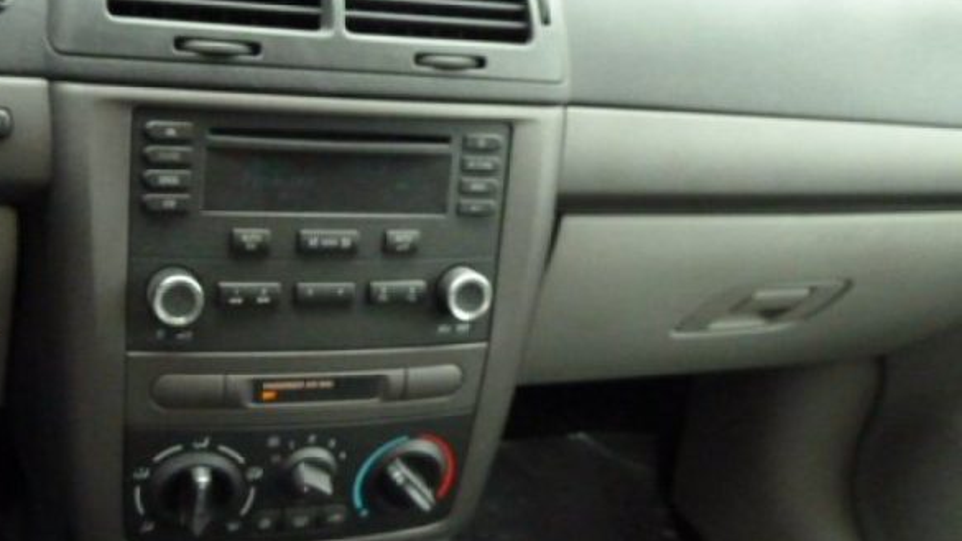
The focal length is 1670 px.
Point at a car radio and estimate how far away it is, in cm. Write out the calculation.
Location: (311, 232)
Endpoints: (130, 235), (499, 226)
Size in the image = √((499 - 130)² + (235 - 226)²) = 369 px
Real size ≈ 20.6 cm
Depth = focal length × real size / size in the image = 1670 × 20.6 / 369 = 93.2 cm
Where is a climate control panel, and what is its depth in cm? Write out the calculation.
Location: (288, 484)
Endpoints: (124, 497), (456, 471)
Size in the image = √((456 - 124)² + (497 - 471)²) = 333 px
Real size ≈ 19.7 cm
Depth = focal length × real size / size in the image = 1670 × 19.7 / 333 = 98.8 cm
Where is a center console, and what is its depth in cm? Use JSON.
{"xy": [277, 380], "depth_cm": 95.1}
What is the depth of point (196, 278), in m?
0.915
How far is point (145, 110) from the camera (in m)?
0.886
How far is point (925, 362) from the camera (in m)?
1.285
